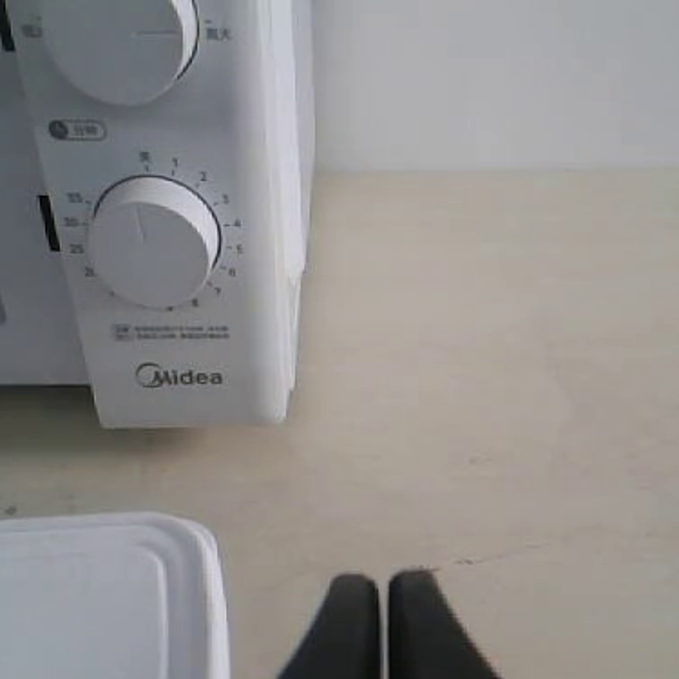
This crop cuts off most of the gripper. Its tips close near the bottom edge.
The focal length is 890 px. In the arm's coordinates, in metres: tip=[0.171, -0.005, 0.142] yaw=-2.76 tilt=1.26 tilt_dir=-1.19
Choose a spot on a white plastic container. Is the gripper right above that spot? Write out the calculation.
White plastic container: pixel (20, 678)
Spot straight below the gripper: below the picture
Offset right in the picture ≈ -0.121 m
Offset up in the picture ≈ 0.110 m
Picture right, in the arm's axes = (cos(yaw), sin(yaw)) = (cos(-2.76), sin(-2.76)) = (-0.928, -0.372)
Picture up, in the arm's axes = (-sin(yaw), cos(yaw)) = (0.372, -0.928)
Move = offset right · picture right + offset up · picture up = -0.121 · (-0.928, -0.372) + 0.110 · (0.372, -0.928) = (0.153, -0.057) m
Target = tip + move = (0.171, -0.005) + (0.153, -0.057) = (0.324, -0.062) m
Distance to move = √(0.153² + (-0.057)²) = 0.163 m
Lined up (within 0.02 m)? 0.163 ≥ 0.02, so no
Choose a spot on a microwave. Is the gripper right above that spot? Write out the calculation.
Microwave: pixel (60, 189)
Spot straight below the gripper: below the picture
Offset right in the picture ≈ -0.114 m
Offset up in the picture ≈ 0.223 m
Picture right, in the arm's axes = (cos(yaw), sin(yaw)) = (cos(-2.76), sin(-2.76)) = (-0.928, -0.372)
Picture up, in the arm's axes = (-sin(yaw), cos(yaw)) = (0.372, -0.928)
Move = offset right · picture right + offset up · picture up = -0.114 · (-0.928, -0.372) + 0.223 · (0.372, -0.928) = (0.189, -0.165) m
Target = tip + move = (0.171, -0.005) + (0.189, -0.165) = (0.360, -0.170) m
Distance to move = √(0.189² + (-0.165)²) = 0.251 m
Lined up (within 0.02 m)? 0.251 ≥ 0.02, so no
